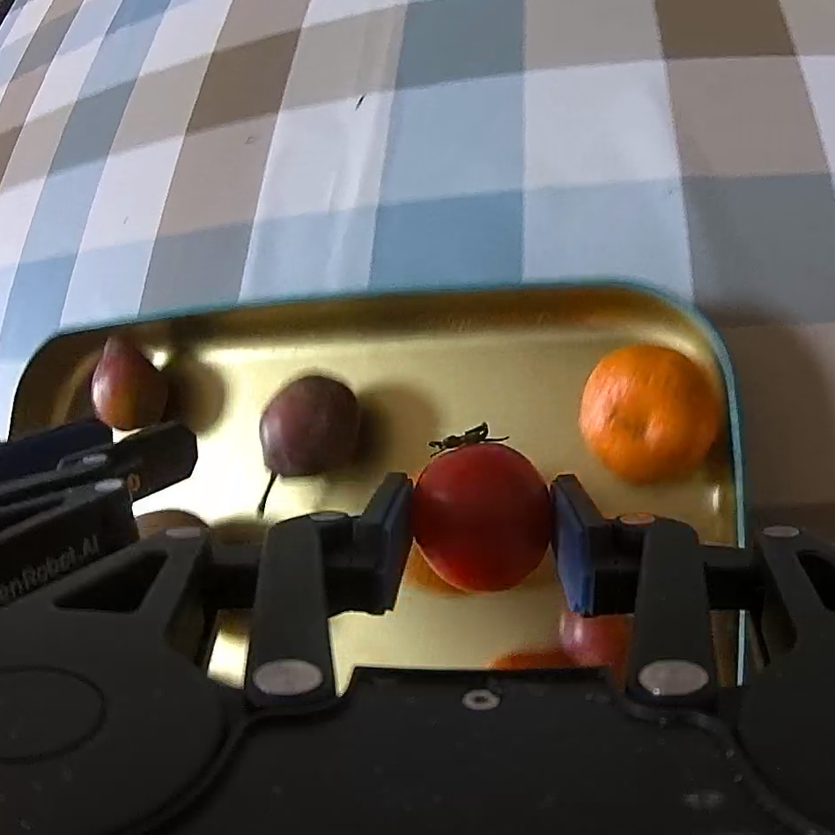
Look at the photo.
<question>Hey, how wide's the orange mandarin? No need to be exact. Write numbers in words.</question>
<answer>Five centimetres.</answer>
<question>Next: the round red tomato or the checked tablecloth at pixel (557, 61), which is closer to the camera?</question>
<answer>The round red tomato.</answer>
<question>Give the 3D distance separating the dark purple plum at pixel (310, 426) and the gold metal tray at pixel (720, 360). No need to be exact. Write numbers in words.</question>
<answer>Fourteen centimetres.</answer>
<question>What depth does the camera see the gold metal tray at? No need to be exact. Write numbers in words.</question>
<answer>Nineteen centimetres.</answer>
